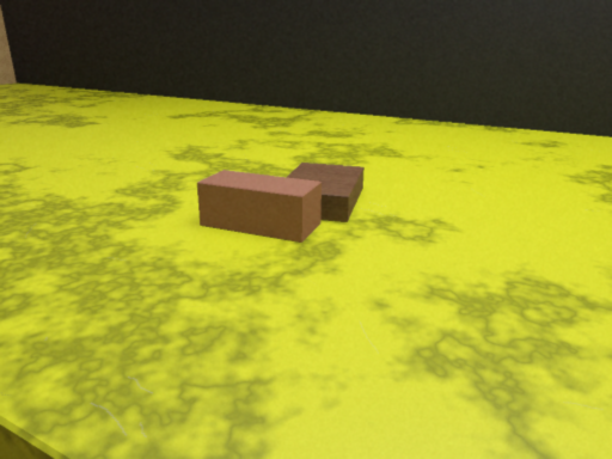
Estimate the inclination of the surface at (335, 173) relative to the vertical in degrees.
90

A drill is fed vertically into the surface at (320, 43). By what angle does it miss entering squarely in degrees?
90

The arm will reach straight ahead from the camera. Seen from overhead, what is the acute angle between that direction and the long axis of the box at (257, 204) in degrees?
69

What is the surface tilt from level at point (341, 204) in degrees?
89

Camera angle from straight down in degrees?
68

